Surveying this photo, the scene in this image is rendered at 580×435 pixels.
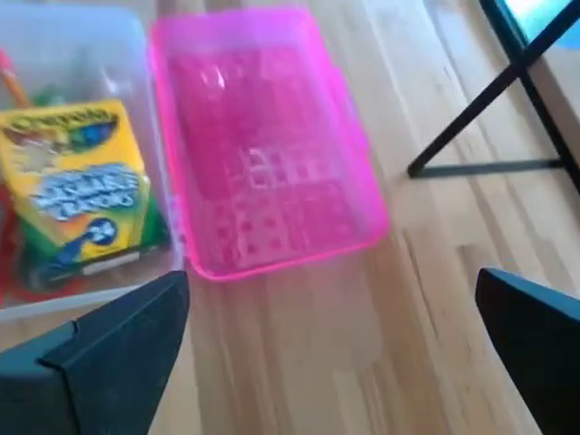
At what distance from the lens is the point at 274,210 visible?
0.974ft

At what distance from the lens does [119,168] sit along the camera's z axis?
9.17 inches

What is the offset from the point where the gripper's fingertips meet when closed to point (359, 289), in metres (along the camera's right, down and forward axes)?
(0.039, 0.035, 0.184)

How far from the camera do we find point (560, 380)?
3.00 inches

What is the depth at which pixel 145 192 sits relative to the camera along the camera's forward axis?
0.23 meters

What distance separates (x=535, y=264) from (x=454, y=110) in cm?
17.3

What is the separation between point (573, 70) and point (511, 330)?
21.1 cm

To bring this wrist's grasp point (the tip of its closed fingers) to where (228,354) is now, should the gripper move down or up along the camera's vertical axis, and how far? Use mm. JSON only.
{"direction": "down", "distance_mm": 68}

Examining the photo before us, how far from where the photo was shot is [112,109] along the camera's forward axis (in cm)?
24.7

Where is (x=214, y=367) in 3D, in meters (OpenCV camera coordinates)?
(-0.047, 0.093, 0.244)

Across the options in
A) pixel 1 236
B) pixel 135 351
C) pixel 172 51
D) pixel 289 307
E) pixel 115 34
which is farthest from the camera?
pixel 172 51

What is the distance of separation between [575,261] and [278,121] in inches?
12.22

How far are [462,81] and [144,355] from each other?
45.1 centimetres

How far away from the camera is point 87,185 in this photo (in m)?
0.22

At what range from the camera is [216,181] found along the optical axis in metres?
0.29

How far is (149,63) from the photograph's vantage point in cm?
29.1

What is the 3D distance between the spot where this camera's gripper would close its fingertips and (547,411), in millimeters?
54

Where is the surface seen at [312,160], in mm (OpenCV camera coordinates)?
(19, -47, 325)

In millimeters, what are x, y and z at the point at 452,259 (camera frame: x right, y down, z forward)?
(137, 35, 327)

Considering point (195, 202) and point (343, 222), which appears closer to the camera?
point (195, 202)

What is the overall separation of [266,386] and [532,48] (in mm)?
259

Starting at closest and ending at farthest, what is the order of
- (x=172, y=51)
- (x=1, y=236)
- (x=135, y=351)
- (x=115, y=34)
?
1. (x=135, y=351)
2. (x=1, y=236)
3. (x=115, y=34)
4. (x=172, y=51)

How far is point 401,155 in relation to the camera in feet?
1.18

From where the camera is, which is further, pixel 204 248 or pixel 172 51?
pixel 172 51

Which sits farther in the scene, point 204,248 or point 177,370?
point 204,248

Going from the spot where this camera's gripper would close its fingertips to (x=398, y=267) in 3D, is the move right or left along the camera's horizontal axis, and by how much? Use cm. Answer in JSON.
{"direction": "right", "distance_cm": 7.3}
